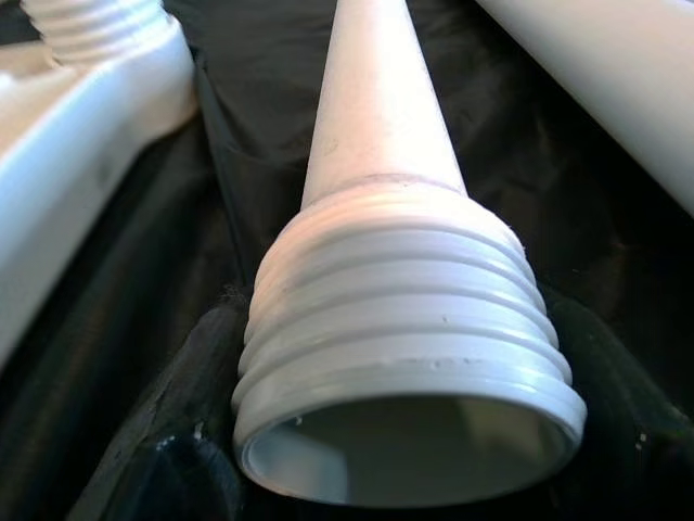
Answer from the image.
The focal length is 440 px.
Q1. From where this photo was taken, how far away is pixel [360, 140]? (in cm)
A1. 9.0

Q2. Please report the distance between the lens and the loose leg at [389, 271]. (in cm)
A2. 5.7

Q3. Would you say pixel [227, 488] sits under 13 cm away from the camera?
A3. yes

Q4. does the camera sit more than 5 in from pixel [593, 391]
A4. no

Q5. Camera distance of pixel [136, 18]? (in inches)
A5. 7.5

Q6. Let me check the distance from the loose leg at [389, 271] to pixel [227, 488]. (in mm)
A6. 39

